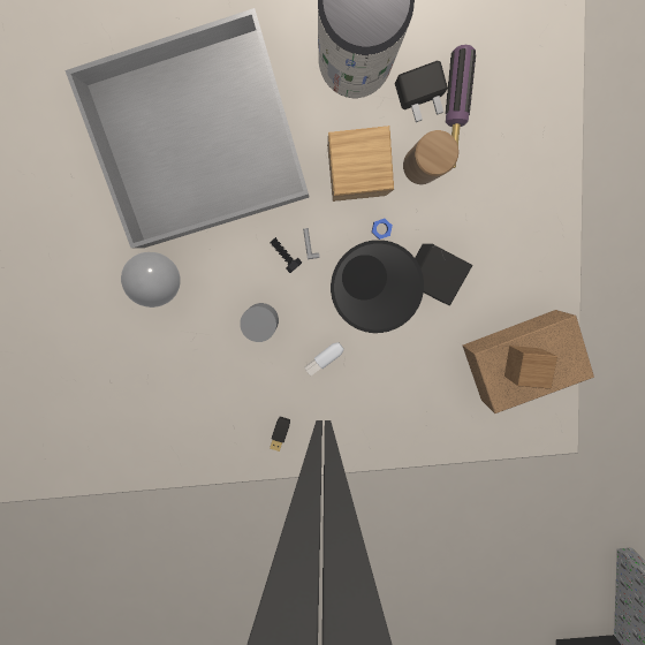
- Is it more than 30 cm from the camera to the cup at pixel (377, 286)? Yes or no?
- Yes
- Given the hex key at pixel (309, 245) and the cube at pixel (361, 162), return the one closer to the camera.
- That's the cube.
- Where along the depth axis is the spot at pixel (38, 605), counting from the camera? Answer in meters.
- Its depth is about 1.281 m.
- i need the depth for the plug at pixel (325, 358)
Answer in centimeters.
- About 47.4 cm.
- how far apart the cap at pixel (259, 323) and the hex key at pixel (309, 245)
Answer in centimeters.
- The distance is about 9.8 cm.
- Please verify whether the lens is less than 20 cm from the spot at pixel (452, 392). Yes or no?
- No
